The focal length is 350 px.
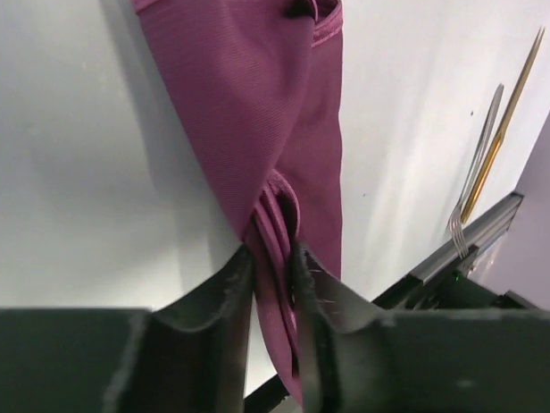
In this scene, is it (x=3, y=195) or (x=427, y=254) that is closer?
(x=3, y=195)

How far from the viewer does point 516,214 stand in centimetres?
67.4

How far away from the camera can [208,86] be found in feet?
0.371

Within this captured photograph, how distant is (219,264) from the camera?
17.2cm

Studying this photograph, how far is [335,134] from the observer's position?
0.179 meters

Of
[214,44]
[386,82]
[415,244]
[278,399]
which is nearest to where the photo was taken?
[214,44]

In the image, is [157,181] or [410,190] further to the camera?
[410,190]

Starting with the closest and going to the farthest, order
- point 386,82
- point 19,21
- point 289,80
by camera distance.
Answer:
point 19,21, point 289,80, point 386,82

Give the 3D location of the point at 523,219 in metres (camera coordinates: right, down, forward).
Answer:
(0.482, 0.025, 0.668)

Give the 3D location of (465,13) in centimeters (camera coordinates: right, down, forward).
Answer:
(12.7, -12.9, 23.1)

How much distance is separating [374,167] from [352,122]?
0.049 metres

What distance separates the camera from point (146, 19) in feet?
0.338

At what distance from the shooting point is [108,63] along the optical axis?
0.104 metres

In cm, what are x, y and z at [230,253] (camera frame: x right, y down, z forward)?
(-2.2, 2.3, 17.4)

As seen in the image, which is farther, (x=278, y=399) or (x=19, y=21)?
(x=278, y=399)

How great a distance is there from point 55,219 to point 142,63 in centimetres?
5.7

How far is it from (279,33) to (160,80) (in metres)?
0.047

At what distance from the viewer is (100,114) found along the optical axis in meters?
0.108

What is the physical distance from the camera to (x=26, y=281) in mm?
114

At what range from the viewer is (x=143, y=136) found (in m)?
0.120

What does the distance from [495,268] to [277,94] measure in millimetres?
788

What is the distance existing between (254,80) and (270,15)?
2.7 cm

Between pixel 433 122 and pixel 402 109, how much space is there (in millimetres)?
55
